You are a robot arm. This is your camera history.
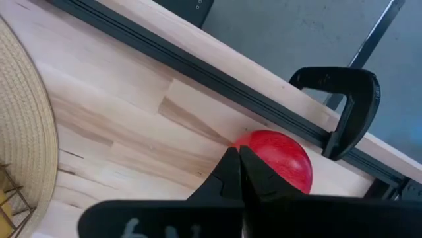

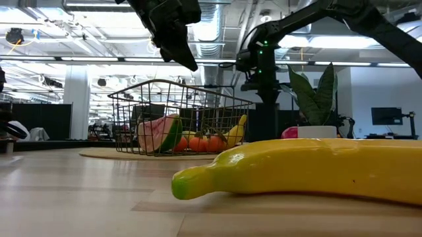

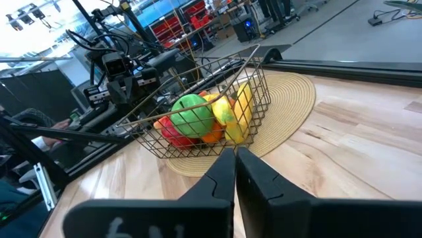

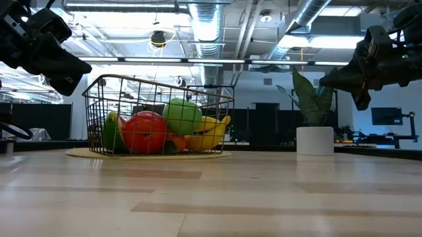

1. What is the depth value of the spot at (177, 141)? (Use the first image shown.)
230 millimetres
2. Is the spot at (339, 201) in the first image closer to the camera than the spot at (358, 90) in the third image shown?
Yes
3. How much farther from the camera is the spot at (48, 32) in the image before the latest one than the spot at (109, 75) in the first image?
3730 millimetres
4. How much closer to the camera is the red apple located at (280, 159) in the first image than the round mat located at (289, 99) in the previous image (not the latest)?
218 millimetres
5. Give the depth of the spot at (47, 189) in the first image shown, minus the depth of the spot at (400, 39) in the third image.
-1609 millimetres
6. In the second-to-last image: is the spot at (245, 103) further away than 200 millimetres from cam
Yes
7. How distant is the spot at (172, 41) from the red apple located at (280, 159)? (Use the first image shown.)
149 millimetres
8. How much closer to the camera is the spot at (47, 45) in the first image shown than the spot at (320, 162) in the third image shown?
73 millimetres
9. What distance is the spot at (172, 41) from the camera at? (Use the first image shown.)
202 millimetres
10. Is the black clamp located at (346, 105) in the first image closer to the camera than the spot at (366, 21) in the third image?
Yes
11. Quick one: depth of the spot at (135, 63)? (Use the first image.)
205 millimetres
